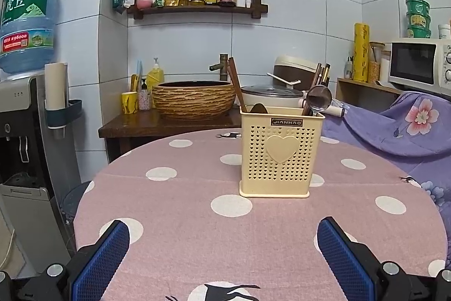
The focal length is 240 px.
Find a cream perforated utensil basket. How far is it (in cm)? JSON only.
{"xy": [280, 141], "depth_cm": 38.3}
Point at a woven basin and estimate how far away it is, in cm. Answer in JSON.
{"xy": [176, 99], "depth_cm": 90.0}
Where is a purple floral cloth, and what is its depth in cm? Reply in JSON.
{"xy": [425, 148], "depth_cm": 61.0}
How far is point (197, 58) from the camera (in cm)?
124.6
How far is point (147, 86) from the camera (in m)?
1.198
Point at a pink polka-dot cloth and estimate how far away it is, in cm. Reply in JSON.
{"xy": [223, 281], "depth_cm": 24.7}
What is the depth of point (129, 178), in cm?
48.3
